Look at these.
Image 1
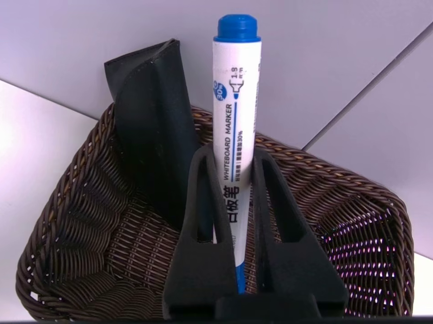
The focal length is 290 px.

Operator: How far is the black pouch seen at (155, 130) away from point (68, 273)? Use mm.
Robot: Approximately 136 millimeters.
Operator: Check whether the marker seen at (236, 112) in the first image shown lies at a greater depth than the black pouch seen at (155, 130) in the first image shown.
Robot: Nope.
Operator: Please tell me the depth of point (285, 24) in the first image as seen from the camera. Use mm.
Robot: Approximately 186 millimeters.
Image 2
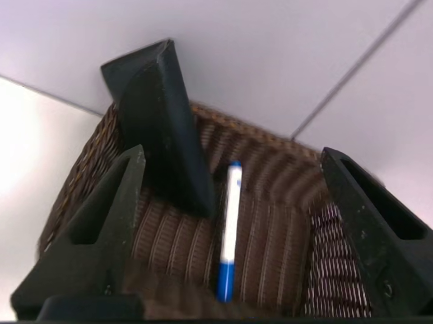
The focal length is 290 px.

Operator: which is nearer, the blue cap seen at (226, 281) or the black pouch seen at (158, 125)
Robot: The black pouch.
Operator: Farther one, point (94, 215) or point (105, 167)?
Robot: Point (105, 167).
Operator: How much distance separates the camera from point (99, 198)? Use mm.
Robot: Approximately 90 millimeters.
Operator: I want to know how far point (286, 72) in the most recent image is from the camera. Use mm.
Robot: Approximately 246 millimeters.
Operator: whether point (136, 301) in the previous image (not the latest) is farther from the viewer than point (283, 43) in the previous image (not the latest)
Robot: Yep.
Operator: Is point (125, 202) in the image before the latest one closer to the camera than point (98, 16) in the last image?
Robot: Nope.
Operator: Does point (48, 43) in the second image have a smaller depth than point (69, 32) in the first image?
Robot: Nope.
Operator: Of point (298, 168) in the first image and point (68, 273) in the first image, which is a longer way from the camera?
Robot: Point (298, 168) in the first image.
